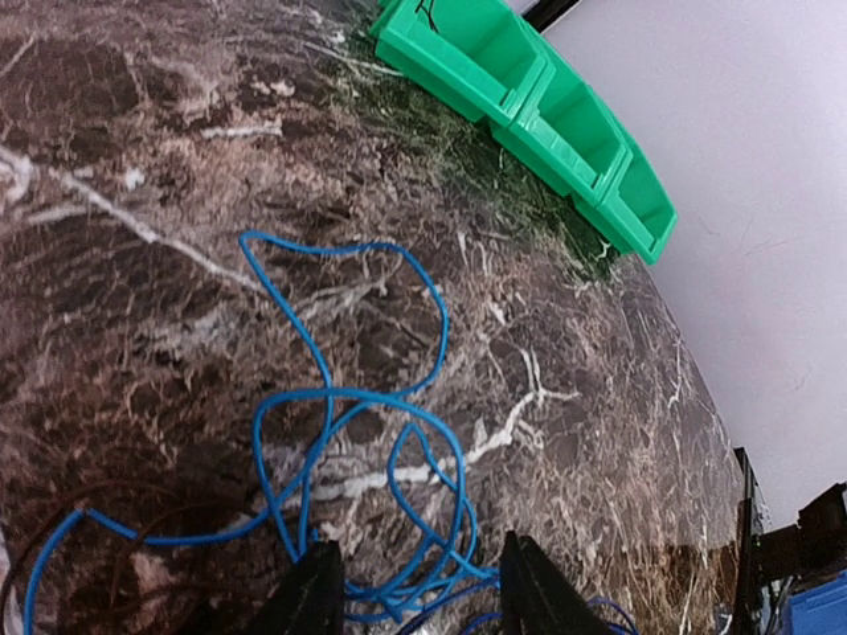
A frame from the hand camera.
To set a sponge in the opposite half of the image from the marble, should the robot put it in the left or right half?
right
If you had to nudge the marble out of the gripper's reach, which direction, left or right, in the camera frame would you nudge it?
left
